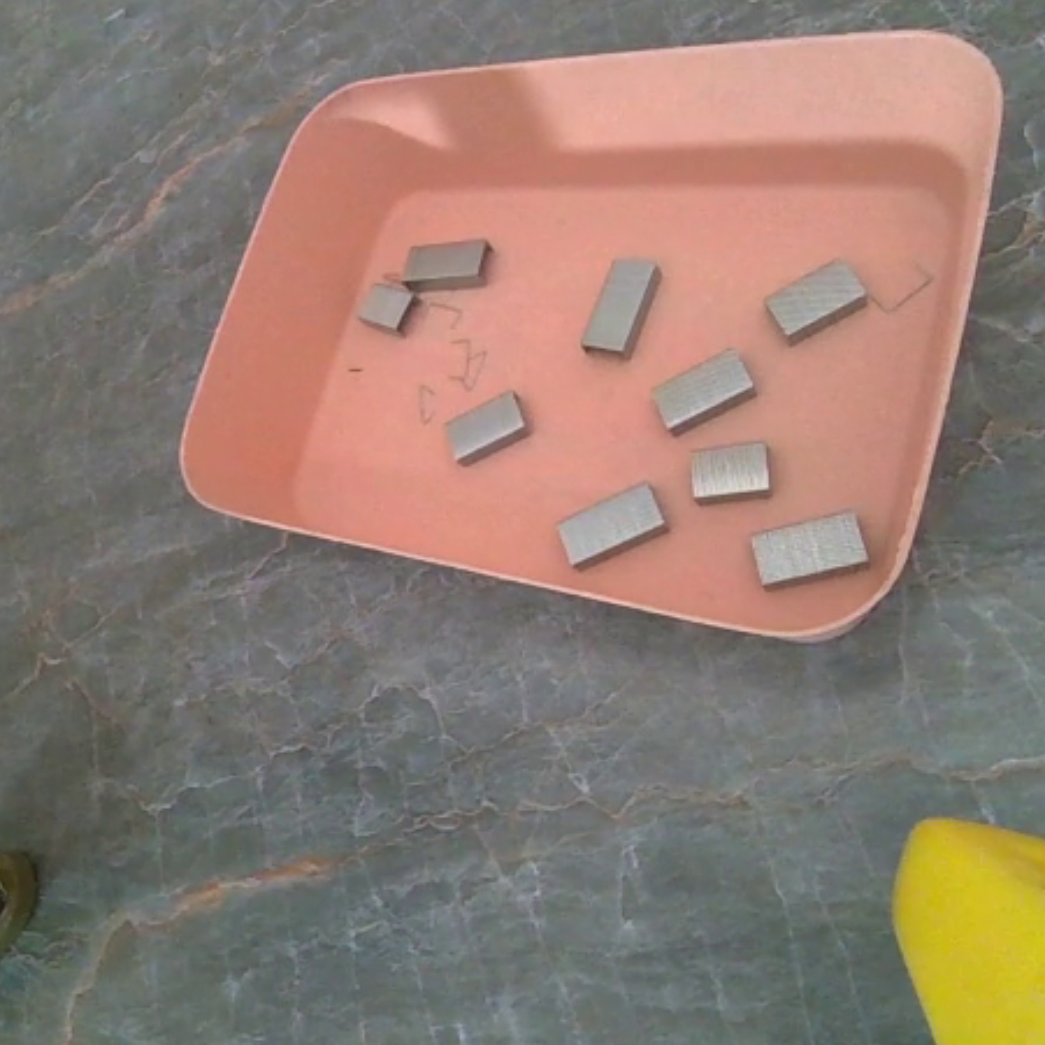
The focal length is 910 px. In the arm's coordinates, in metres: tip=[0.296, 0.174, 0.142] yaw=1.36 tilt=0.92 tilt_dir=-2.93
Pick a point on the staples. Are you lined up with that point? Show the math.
Staples: pixel (623, 307)
Going straight down, the gripper lands at: (716, 860)
Error right in the image ≈ -0.008 m
Error up in the image ≈ 0.137 m
Image right, in the arm's axes = (cos(yaw), sin(yaw)) = (cos(1.36), sin(1.36)) = (0.209, 0.978)
Image up, in the arm's axes = (-sin(yaw), cos(yaw)) = (-0.978, 0.209)
Move = error right × image right + error up × image up = -0.008 × (0.209, 0.978) + 0.137 × (-0.978, 0.209) = (-0.136, 0.021) m
New position = tip + move = (0.296, 0.174) + (-0.136, 0.021) = (0.160, 0.195) m
Distance to move = √((-0.136)² + 0.021²) = 0.138 m
Lined up (within 0.02 m)? 0.138 ≥ 0.02, so no
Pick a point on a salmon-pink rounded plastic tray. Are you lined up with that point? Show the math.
Salmon-pink rounded plastic tray: pixel (686, 159)
Going straight down, the gripper lands at: (716, 860)
Error right in the image ≈ 0.014 m (measured in the arm's xy plane; from this camera angle, the point appears left of the landing spot)
Error up in the image ≈ 0.174 m
Image right, in the arm's axes = (cos(yaw), sin(yaw)) = (cos(1.36), sin(1.36)) = (0.209, 0.978)
Image up, in the arm's axes = (-sin(yaw), cos(yaw)) = (-0.978, 0.209)
Move = error right × image right + error up × image up = 0.014 × (0.209, 0.978) + 0.174 × (-0.978, 0.209) = (-0.167, 0.050) m
New position = tip + move = (0.296, 0.174) + (-0.167, 0.050) = (0.129, 0.224) m
Distance to move = √((-0.167)² + 0.050²) = 0.174 m
Lined up (within 0.02 m)? 0.174 ≥ 0.02, so no
